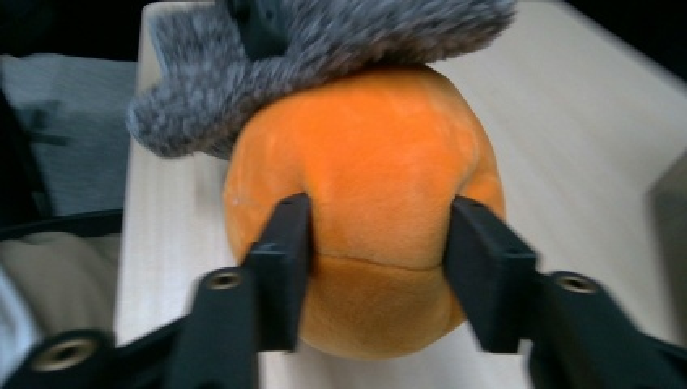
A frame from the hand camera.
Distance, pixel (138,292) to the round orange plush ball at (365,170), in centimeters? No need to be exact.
Roughly 17 centimeters.

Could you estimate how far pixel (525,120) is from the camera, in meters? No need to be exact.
Roughly 0.35 meters.

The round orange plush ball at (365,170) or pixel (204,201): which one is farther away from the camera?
Pixel (204,201).

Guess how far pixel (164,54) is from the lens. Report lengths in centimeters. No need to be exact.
Roughly 14 centimeters.

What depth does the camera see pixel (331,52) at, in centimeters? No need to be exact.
Roughly 10 centimeters.

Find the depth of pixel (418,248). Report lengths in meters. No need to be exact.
Roughly 0.09 meters.

